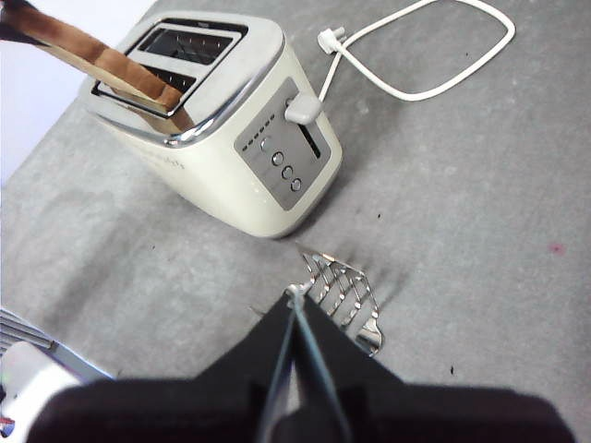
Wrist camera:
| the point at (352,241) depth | 17.0 inches |
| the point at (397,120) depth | 19.4 inches |
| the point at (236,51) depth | 14.2 inches |
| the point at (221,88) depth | 13.4 inches |
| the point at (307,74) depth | 24.1 inches |
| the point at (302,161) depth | 16.0 inches |
